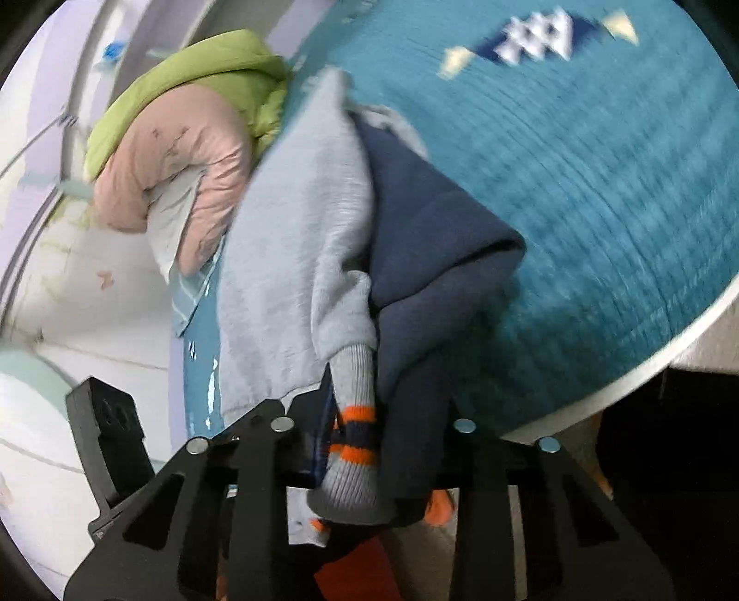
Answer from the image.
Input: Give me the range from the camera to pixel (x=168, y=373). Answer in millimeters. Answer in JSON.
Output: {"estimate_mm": 770}
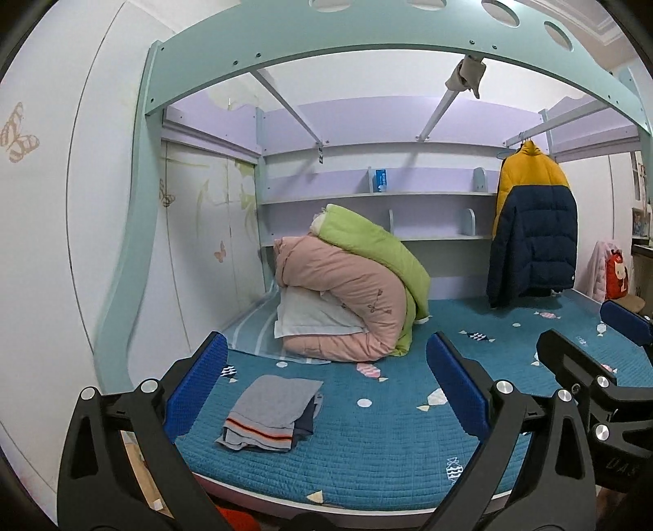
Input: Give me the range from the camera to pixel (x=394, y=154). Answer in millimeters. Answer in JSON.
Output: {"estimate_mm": 1319}
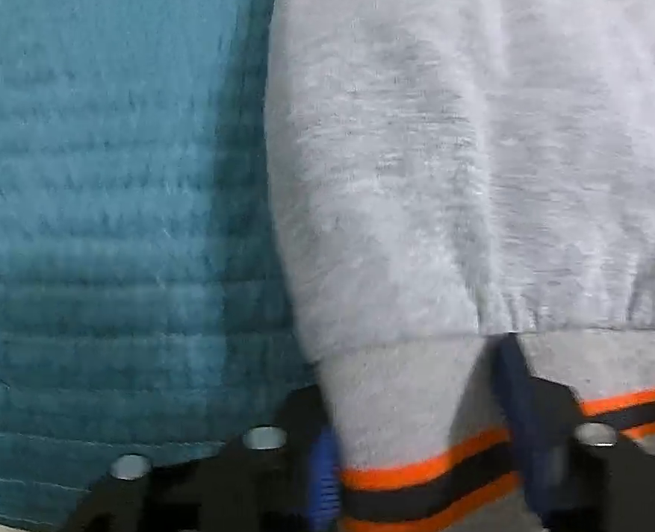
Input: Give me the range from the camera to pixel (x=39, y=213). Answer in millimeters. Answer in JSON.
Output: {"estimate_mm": 168}
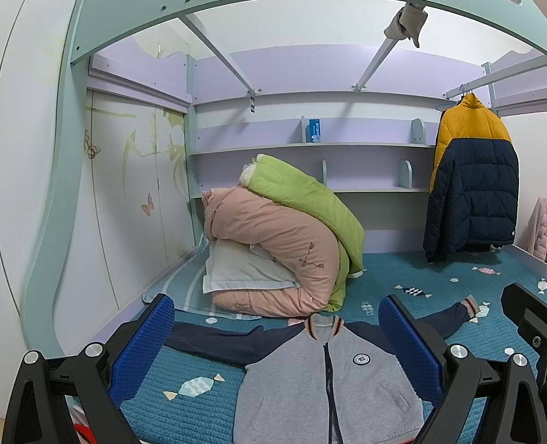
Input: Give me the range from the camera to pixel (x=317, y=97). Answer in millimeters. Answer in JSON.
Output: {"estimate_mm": 1311}
